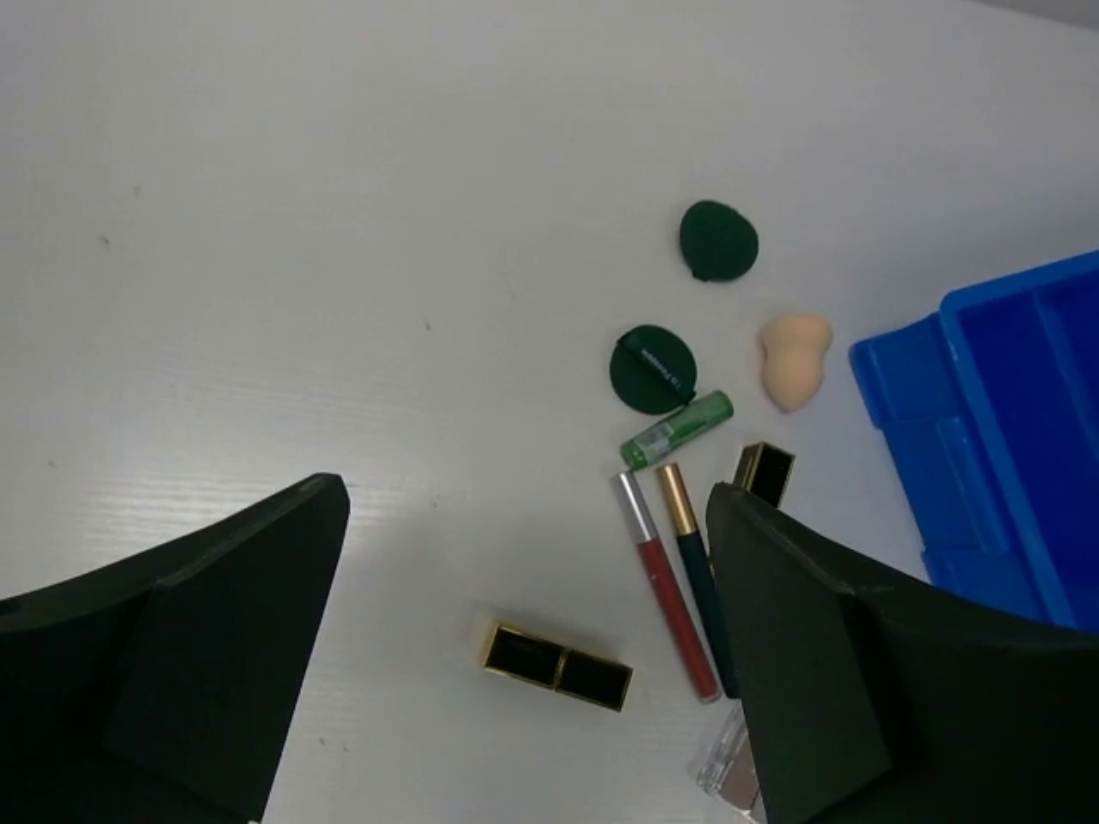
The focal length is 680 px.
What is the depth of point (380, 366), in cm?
36.2
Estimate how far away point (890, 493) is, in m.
0.414
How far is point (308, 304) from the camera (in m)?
0.359
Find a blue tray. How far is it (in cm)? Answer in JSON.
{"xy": [1013, 505], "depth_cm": 33.7}
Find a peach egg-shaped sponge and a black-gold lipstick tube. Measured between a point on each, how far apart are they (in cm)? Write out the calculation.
Peach egg-shaped sponge: at (795, 342), depth ≈ 38.3 cm
Black-gold lipstick tube: at (692, 550), depth ≈ 36.8 cm
Gap across the image ≈ 13.1 cm
Depth gap = 38.3 - 36.8 = 1.5 cm
Total distance = √(gap across the image² + depth gap²) = √(13.1² + 1.5²) = 13.2 cm
